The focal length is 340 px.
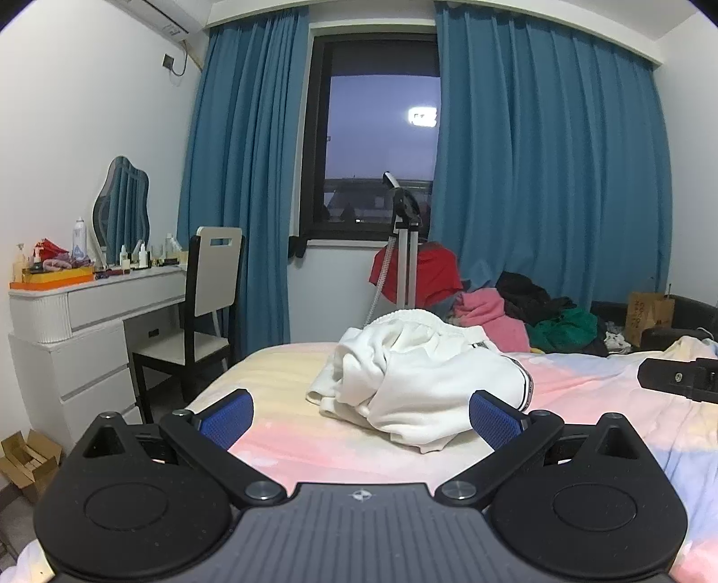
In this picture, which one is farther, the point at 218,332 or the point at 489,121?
the point at 218,332

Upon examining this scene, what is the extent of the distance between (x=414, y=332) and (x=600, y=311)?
5.473 ft

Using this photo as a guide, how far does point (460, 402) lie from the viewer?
1.403ft

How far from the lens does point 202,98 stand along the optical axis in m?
1.61

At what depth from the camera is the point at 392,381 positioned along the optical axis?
430 millimetres

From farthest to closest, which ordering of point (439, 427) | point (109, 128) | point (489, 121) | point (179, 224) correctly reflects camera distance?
point (179, 224)
point (489, 121)
point (109, 128)
point (439, 427)

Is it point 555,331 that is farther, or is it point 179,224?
point 179,224

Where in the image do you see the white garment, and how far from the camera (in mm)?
(418,381), 429 mm

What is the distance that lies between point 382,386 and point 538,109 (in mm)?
1859

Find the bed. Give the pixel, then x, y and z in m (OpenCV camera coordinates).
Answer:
(278, 381), at (-0.152, 0.125, 0.604)

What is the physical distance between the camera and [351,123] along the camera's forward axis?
5.828ft

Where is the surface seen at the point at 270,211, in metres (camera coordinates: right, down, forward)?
(-0.501, -0.569, 1.763)

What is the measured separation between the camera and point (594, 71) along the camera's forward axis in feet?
4.29

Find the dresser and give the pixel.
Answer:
(90, 323)

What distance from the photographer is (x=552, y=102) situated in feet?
4.65

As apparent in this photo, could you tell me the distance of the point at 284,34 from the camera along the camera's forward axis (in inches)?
56.96

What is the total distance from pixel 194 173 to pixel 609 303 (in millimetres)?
2598

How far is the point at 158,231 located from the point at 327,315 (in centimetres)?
114.5

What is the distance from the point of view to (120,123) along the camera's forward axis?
1.15 meters

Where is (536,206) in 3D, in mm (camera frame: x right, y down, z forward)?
(949, -582, 1589)
